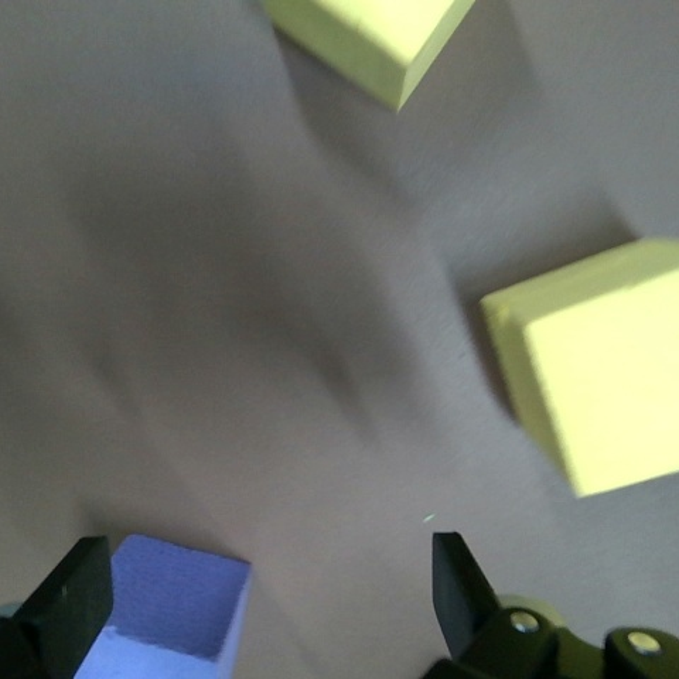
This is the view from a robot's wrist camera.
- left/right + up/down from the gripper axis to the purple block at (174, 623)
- Left: 3.9 cm; down: 5.0 cm
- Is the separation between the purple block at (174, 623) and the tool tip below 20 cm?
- Yes
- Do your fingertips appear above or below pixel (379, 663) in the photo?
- Above
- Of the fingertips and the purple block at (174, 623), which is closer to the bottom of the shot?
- The purple block at (174, 623)
